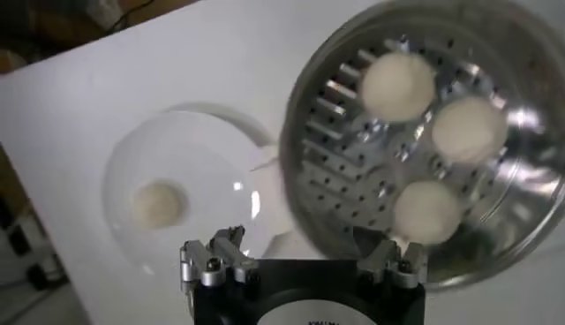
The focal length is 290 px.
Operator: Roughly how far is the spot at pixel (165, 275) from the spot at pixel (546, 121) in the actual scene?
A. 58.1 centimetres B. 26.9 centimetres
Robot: A
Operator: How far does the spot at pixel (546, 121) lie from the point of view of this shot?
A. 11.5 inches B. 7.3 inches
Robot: A
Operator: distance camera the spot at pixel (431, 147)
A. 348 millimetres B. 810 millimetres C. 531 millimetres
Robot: A
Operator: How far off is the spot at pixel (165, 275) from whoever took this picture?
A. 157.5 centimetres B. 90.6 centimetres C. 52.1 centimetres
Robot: C
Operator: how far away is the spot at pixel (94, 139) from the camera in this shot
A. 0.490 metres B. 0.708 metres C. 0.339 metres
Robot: A
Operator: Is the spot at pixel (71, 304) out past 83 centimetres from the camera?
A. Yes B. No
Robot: B
